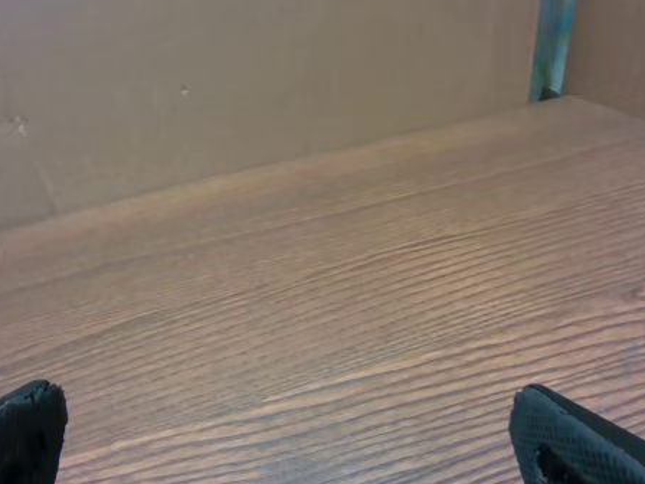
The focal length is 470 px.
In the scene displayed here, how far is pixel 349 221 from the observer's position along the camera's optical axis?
1.549ft

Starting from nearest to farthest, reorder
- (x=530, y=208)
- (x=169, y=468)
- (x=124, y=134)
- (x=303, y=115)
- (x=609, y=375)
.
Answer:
(x=169, y=468)
(x=609, y=375)
(x=530, y=208)
(x=124, y=134)
(x=303, y=115)

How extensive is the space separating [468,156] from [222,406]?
0.415m

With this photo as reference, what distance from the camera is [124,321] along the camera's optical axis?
378 millimetres

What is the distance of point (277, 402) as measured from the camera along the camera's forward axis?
0.967 feet

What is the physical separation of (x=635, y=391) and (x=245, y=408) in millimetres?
227

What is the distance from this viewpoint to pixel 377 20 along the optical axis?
56.8 centimetres

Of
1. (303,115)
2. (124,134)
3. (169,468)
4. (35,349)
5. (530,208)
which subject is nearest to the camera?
(169,468)

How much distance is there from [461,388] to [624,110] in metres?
0.516

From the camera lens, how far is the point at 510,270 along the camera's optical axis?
1.243 feet

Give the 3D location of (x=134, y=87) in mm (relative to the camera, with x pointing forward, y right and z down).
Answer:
(527, -219, -180)

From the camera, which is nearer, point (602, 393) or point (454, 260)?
point (602, 393)

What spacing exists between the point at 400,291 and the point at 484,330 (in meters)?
0.069

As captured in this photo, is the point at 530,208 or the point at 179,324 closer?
the point at 179,324

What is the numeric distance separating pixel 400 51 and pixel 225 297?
1.303 ft

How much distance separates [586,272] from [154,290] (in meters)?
0.353

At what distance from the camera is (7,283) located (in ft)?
1.478

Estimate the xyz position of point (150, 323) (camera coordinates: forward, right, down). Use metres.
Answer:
(0.373, -0.140, 0.066)

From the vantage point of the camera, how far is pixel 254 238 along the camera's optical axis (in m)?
0.467

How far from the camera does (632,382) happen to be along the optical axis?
28.0 cm

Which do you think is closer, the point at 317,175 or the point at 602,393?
the point at 602,393

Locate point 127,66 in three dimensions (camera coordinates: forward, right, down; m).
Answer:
(0.514, -0.222, -0.199)

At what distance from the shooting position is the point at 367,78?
601 mm
